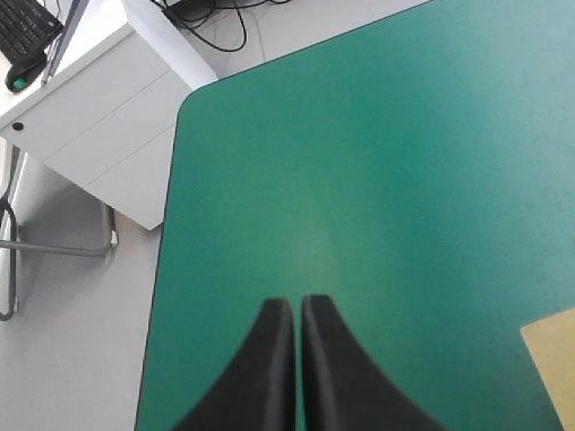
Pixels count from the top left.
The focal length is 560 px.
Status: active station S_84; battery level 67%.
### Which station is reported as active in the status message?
The active station is S_84.

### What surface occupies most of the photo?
A green tabletop

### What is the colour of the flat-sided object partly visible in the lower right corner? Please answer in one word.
Tan

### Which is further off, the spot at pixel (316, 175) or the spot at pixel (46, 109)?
The spot at pixel (46, 109)

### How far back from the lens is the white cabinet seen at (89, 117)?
55.0 inches

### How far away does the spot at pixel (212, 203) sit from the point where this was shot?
20.2 inches

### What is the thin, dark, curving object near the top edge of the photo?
A cable

